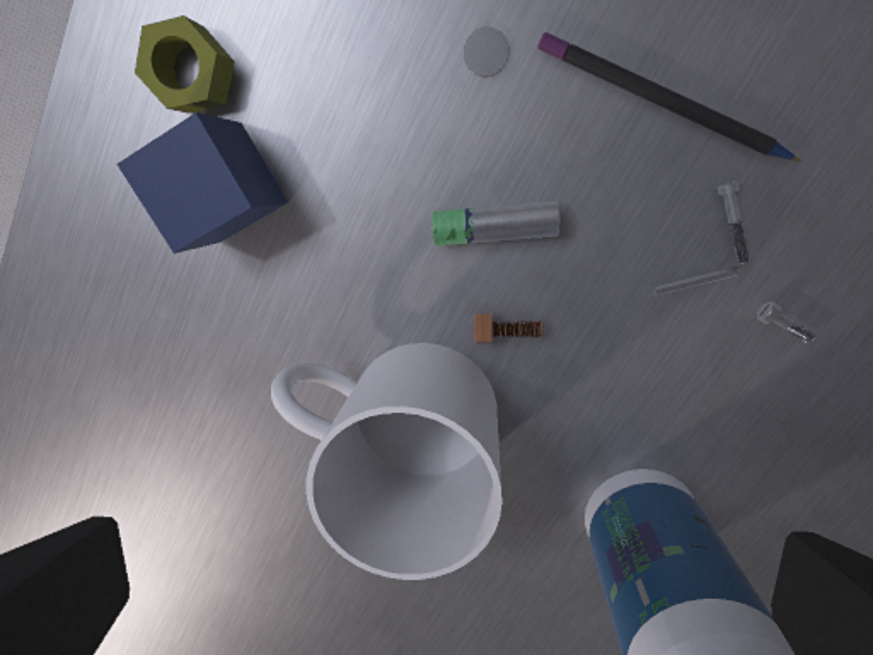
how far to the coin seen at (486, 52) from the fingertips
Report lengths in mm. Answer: The gap between the jaw tips and the coin seen at (486, 52) is about 254 millimeters.
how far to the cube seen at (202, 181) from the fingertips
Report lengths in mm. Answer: The gap between the jaw tips and the cube seen at (202, 181) is about 227 millimeters.
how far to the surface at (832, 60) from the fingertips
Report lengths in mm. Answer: The gap between the jaw tips and the surface at (832, 60) is about 305 millimeters.
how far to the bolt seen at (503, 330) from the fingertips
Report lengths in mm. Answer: The gap between the jaw tips and the bolt seen at (503, 330) is about 218 millimeters.
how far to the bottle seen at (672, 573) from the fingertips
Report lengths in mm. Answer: The gap between the jaw tips and the bottle seen at (672, 573) is about 205 millimeters.
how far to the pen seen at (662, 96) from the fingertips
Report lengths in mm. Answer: The gap between the jaw tips and the pen seen at (662, 96) is about 255 millimeters.
